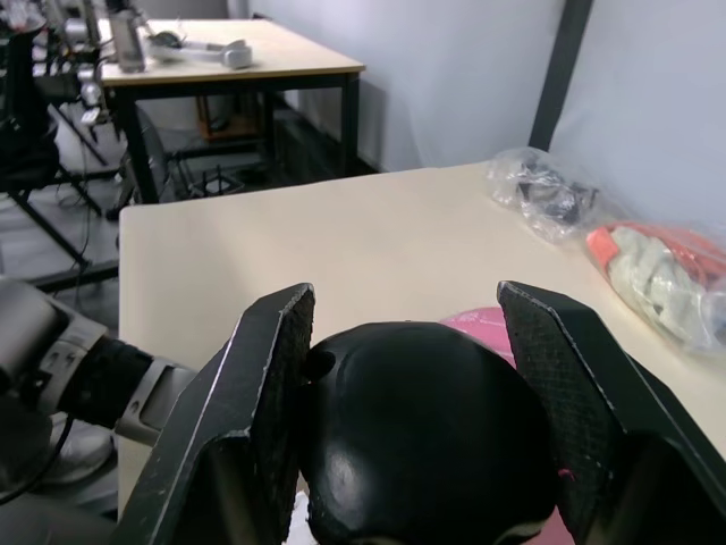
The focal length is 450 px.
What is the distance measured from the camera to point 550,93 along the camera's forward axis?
3.168 feet

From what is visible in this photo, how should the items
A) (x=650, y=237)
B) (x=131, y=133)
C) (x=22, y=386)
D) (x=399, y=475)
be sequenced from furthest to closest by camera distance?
(x=131, y=133)
(x=650, y=237)
(x=22, y=386)
(x=399, y=475)

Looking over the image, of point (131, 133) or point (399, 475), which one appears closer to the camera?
point (399, 475)

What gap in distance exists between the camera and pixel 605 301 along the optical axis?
58.4 cm

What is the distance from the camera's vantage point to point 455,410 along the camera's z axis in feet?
0.228

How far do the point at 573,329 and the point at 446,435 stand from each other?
1.01 inches

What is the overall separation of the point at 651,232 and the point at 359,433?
69.8 cm

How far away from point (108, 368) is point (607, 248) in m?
0.610

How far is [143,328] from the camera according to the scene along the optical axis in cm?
51.5

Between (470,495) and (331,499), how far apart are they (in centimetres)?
2.0

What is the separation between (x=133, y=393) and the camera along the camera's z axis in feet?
1.050

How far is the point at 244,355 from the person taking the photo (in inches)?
2.61

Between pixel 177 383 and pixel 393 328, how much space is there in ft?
0.990

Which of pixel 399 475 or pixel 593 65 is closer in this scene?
pixel 399 475

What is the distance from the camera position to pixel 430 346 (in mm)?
79

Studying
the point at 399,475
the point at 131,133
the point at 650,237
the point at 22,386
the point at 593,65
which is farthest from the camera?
the point at 131,133

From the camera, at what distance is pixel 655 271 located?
0.546 meters

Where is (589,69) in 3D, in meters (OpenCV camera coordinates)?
(0.450, -0.401, 0.879)

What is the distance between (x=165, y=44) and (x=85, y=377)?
1.376m

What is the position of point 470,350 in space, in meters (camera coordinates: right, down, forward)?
(0.019, 0.015, 0.081)

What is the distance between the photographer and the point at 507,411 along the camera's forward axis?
0.073 meters

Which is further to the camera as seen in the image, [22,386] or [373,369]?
[22,386]

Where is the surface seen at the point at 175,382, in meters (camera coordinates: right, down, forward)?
(-0.144, 0.085, 0.335)
